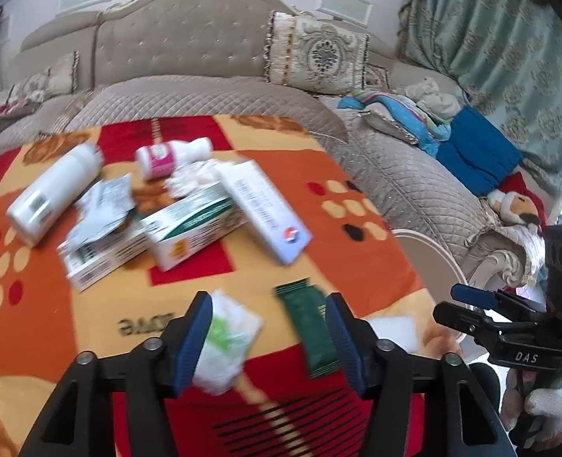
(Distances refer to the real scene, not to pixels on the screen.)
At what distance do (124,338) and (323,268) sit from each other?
0.217m

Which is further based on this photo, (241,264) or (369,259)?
(369,259)

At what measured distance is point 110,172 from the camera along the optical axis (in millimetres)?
306

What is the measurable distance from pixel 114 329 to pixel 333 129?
4.009 ft

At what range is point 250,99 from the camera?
38.89 inches

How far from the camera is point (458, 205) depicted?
729mm

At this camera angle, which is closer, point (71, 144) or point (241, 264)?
point (241, 264)

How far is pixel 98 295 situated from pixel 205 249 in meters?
0.126

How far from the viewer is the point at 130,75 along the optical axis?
3.451 ft

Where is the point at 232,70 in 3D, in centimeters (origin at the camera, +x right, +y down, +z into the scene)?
(-28.1, -97.4, 125.1)

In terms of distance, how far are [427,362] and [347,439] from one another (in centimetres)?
14.8

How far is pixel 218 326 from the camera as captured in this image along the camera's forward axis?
176mm

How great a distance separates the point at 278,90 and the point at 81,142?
3.477ft

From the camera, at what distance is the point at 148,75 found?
1091 mm

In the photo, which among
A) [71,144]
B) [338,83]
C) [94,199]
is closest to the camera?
[94,199]

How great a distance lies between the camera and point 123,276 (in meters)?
0.205

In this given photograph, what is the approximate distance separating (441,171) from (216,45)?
1371 mm

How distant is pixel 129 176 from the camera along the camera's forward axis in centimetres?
26.9

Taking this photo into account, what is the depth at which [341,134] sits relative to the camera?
3.890 feet

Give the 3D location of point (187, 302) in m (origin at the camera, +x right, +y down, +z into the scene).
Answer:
(-0.086, 0.068, 0.206)

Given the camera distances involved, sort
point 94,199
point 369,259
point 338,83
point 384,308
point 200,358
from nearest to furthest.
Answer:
point 200,358
point 94,199
point 384,308
point 369,259
point 338,83

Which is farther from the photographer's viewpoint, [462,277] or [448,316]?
[462,277]

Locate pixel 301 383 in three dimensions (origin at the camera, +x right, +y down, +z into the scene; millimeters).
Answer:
(19, 130, 176)
